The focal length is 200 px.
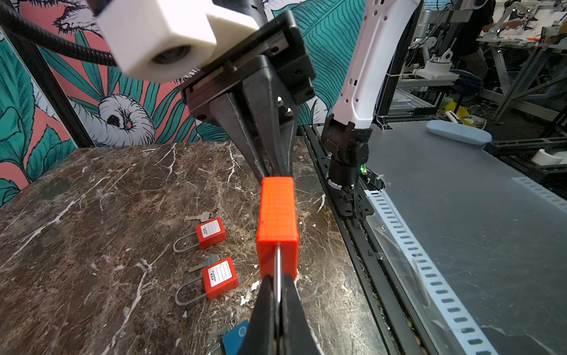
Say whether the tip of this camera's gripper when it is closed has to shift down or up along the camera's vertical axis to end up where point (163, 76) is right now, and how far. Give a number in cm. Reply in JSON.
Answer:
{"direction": "up", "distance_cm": 9.2}

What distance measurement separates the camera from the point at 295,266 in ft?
0.331

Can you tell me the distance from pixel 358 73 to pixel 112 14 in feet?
1.118

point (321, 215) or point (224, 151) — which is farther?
point (224, 151)

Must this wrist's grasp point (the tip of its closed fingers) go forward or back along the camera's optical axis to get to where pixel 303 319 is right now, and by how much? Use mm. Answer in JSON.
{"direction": "back", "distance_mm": 29}

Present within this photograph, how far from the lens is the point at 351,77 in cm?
34.3

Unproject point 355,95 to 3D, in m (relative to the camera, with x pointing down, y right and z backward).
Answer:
(-0.122, 0.136, -0.343)

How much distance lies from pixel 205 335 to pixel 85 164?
1.863 feet

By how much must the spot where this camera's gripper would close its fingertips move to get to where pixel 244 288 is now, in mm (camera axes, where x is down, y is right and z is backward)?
(112, -49, -203)

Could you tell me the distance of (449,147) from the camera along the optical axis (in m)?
0.590

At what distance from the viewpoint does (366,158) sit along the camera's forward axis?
0.395 m

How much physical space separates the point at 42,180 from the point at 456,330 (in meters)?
0.866

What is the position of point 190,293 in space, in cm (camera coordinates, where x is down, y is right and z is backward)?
(16.8, -12.8, -29.2)

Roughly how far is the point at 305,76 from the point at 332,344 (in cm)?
28.9

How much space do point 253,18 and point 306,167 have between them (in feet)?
1.343

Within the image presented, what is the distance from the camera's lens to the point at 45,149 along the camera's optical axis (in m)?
0.559

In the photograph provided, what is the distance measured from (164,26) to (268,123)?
7.6cm

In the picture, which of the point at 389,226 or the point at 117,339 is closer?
the point at 117,339

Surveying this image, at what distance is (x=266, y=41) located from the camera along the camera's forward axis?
0.445 ft

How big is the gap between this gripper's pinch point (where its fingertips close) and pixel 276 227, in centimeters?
2.6

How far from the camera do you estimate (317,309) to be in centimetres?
27.6

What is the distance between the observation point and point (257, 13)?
157 millimetres

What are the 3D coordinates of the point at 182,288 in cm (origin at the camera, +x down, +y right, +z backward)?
(4.8, -4.1, -8.7)

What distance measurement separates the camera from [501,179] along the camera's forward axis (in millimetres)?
475

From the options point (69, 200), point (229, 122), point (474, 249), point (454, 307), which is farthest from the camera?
point (69, 200)

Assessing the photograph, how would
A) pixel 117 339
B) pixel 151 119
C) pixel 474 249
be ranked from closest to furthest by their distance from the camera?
pixel 117 339
pixel 474 249
pixel 151 119

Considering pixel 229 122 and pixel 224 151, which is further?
pixel 224 151
